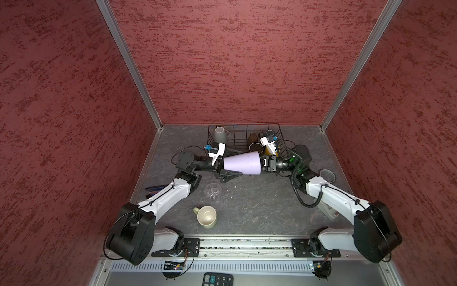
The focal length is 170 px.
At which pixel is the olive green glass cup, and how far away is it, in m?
(252, 137), 1.040 m
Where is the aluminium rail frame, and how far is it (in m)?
(265, 254), 0.741 m
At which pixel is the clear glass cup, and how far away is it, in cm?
(213, 189), 88.0 cm
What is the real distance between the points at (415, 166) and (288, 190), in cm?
50.9
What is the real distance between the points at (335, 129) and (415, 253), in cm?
71.8
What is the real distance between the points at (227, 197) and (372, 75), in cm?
94.5
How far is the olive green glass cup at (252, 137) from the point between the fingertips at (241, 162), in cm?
41.7
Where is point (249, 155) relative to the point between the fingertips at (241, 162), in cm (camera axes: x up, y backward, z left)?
2.8, 2.0, -2.8
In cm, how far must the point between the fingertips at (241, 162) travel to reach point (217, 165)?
9.1
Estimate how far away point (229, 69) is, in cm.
94.1
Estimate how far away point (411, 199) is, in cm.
66.0
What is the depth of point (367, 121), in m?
0.88
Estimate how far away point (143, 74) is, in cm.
97.9
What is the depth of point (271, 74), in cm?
96.7
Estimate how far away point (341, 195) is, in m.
0.51
